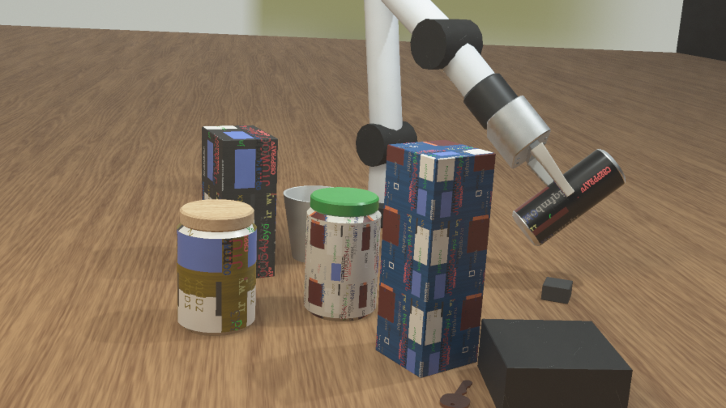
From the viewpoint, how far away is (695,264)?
1163 mm

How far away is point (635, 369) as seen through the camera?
0.826 meters

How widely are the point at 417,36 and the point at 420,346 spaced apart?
1.471 feet

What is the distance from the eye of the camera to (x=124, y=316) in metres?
0.890

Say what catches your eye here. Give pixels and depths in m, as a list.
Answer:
- key (457, 397): 0.746 m
- box (433, 254): 0.757 m
- can (564, 209): 1.011 m
- jar (216, 267): 0.830 m

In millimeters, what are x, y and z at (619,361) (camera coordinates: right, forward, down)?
(217, 723, 133)

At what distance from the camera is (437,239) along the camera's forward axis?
0.755 m

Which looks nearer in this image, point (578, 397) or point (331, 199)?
point (578, 397)

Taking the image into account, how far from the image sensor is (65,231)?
3.820 ft

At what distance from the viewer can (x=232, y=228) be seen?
2.720 ft

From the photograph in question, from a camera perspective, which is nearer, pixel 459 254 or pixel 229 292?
pixel 459 254

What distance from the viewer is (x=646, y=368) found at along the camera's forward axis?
0.829 metres

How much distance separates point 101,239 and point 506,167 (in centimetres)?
88.0

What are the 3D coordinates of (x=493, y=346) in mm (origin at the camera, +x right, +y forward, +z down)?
(115, 750, 126)

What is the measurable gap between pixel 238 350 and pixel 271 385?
0.081 meters

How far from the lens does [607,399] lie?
0.715 meters

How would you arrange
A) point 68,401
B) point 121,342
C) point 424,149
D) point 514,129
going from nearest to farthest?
1. point 68,401
2. point 424,149
3. point 121,342
4. point 514,129

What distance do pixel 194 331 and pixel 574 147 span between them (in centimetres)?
134.0
